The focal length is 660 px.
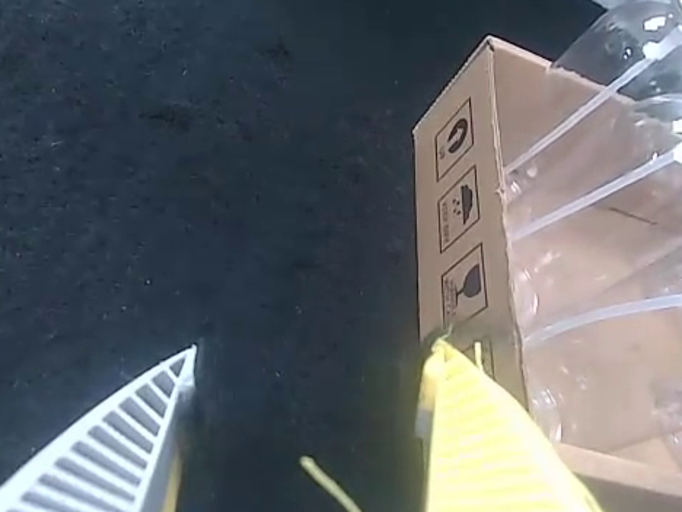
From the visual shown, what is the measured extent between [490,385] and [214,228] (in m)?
0.122

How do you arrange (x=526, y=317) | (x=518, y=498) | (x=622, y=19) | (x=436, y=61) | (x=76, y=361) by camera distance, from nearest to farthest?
1. (x=518, y=498)
2. (x=76, y=361)
3. (x=622, y=19)
4. (x=526, y=317)
5. (x=436, y=61)

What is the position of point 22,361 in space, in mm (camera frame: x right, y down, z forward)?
(-86, 28, 172)

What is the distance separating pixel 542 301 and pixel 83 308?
0.572ft

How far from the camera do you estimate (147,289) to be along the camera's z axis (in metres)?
0.199

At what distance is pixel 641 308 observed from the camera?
0.284 metres

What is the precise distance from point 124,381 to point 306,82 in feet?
0.495

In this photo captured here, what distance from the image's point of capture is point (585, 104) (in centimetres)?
24.1

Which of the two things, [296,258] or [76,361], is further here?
[296,258]

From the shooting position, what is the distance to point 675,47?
0.204 m

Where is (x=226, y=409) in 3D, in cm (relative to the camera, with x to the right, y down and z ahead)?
(-3.3, 4.5, 19.1)

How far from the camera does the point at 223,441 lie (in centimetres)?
18.6

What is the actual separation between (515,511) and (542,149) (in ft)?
0.631

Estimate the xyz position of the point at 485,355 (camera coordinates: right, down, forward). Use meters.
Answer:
(0.041, 0.028, 0.191)

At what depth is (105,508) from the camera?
8.7cm

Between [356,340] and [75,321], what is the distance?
9.1 cm

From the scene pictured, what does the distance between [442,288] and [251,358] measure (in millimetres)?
70

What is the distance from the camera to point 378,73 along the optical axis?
300mm

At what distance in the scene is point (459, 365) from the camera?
0.449 ft

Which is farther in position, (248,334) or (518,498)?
(248,334)

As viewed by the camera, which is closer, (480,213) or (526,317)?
(480,213)

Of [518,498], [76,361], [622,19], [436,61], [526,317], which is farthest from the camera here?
[436,61]

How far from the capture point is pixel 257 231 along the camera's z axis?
0.748 ft
